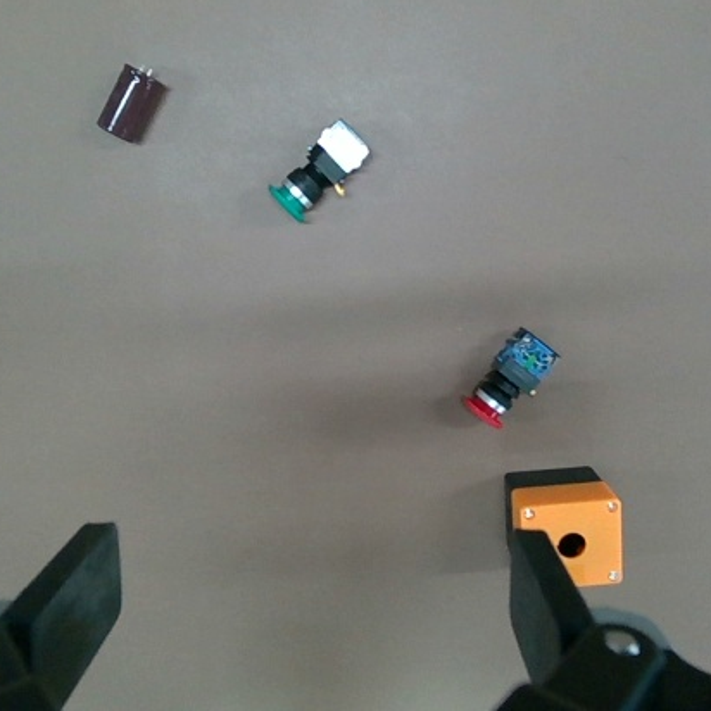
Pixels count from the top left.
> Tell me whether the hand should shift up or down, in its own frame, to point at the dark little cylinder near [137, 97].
up
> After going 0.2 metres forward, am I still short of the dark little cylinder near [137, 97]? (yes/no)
yes
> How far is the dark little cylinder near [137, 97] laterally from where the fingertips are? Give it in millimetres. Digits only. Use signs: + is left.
155
